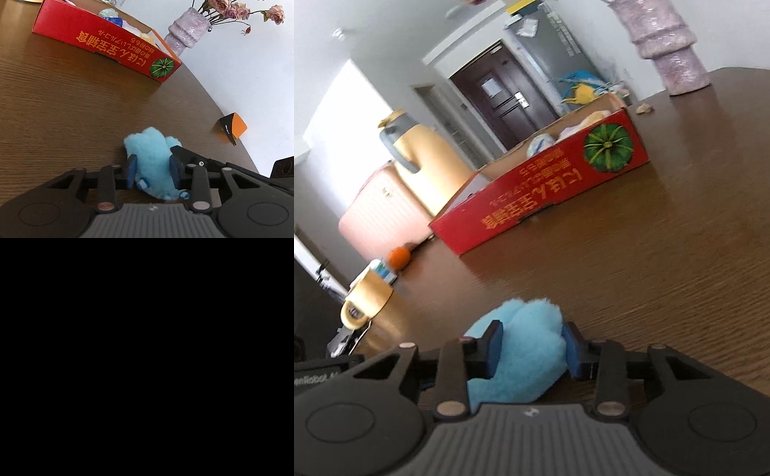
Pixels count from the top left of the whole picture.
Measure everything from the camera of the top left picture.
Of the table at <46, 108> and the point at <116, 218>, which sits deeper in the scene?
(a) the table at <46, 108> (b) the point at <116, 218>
a
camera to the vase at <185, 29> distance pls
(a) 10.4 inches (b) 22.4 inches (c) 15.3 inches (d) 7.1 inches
b
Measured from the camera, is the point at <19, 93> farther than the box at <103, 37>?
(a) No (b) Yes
a
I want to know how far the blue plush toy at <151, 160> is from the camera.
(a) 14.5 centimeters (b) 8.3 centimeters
a
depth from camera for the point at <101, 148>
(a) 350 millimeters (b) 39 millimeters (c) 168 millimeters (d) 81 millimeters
c
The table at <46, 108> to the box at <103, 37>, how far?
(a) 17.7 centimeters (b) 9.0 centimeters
a
